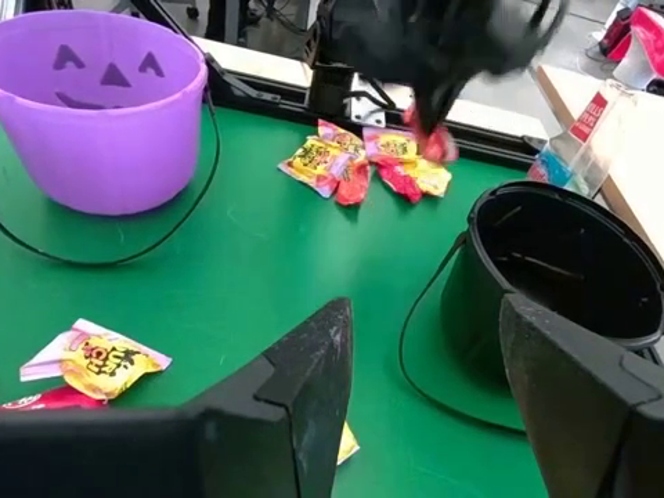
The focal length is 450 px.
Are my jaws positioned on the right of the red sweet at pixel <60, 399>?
yes

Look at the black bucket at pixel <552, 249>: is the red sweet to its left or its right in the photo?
left

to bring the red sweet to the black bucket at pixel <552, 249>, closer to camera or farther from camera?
farther

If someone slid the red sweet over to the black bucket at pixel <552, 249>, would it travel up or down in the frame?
up

